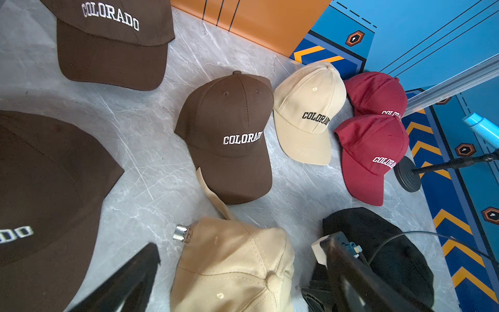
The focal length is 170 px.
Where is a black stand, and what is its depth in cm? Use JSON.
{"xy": [406, 170], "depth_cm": 56.7}
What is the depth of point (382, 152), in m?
0.429
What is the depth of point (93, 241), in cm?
23.4
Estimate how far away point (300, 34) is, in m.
0.495
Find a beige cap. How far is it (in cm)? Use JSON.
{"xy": [310, 94], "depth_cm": 38.7}
